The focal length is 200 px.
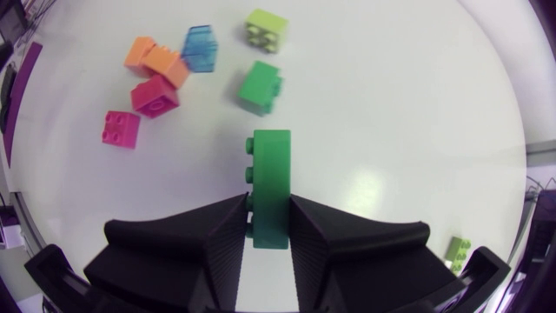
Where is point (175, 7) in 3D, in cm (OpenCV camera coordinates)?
(-11.2, -16.4, 17.1)

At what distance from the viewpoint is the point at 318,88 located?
0.532 ft

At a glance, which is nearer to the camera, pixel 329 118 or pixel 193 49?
pixel 193 49

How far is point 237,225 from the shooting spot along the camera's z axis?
0.080m

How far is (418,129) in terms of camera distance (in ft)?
0.530

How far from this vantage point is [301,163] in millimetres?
155

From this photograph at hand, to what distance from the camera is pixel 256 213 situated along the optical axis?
99 millimetres

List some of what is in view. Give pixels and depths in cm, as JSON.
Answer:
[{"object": "long green brick", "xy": [271, 165], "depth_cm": 10.2}]

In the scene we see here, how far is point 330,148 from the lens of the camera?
0.157 meters

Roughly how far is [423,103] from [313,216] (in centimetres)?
19.6

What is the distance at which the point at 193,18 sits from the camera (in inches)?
6.63

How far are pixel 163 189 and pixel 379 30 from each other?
0.904 ft

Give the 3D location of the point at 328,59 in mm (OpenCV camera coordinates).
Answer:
(54, -81, 166)

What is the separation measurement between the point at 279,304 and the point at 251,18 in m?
0.251

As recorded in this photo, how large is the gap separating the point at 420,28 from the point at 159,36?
33.5cm

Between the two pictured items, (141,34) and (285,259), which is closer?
(285,259)

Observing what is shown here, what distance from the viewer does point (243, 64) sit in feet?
0.534

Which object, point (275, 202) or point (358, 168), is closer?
point (275, 202)
